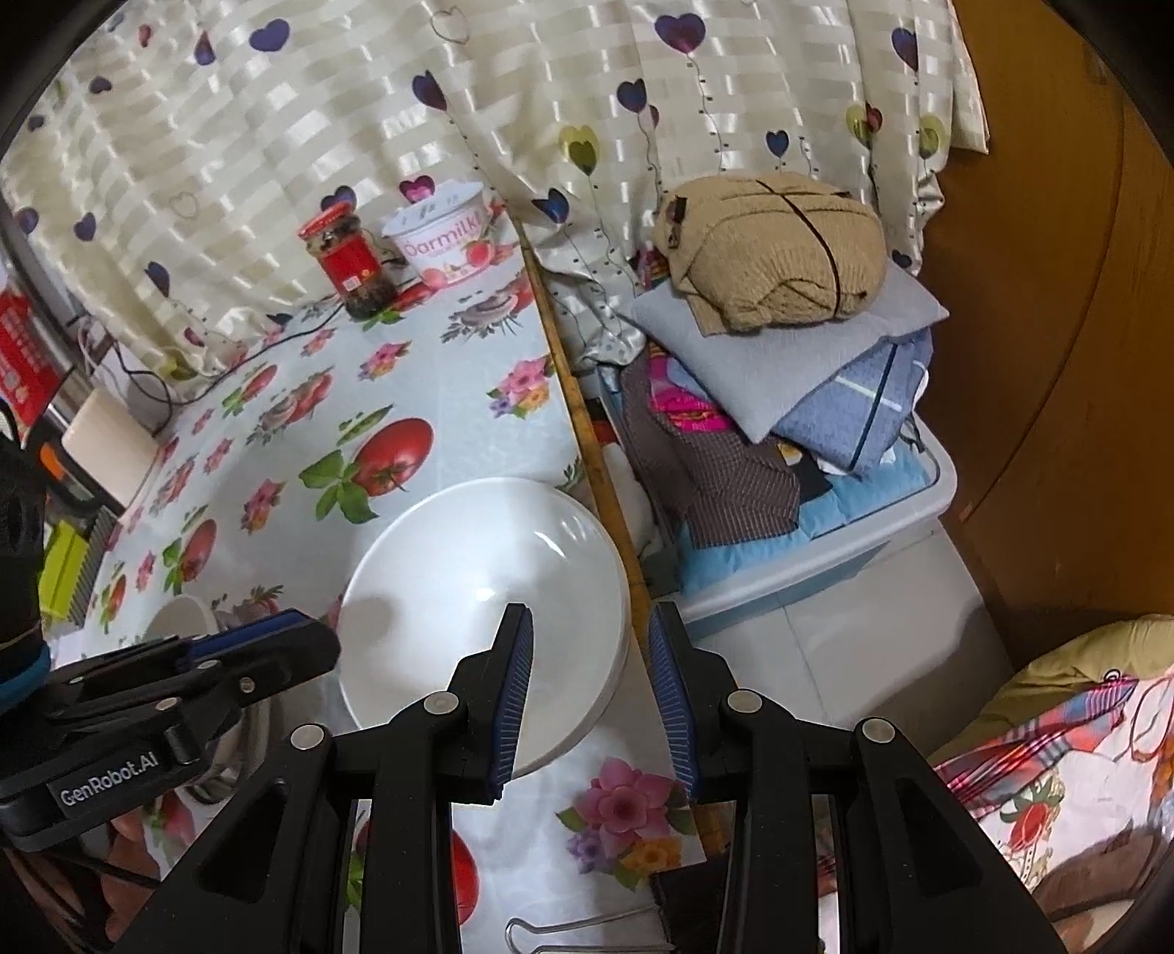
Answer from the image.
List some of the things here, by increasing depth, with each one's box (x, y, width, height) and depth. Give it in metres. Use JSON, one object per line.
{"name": "white plate", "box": [338, 478, 292, 299], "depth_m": 0.172}
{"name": "glass jar", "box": [299, 202, 97, 118], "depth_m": 0.352}
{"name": "brown knit garment", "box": [653, 172, 234, 163], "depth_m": 0.390}
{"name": "blue folded cloth", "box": [668, 328, 265, 145], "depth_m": 0.458}
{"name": "gray pillow", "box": [625, 262, 323, 181], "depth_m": 0.458}
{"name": "plastic storage box", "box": [599, 376, 358, 264], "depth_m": 0.504}
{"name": "blue folded cloth", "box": [677, 443, 255, 153], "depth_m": 0.505}
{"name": "brown knit garment", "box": [621, 350, 179, 197], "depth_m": 0.521}

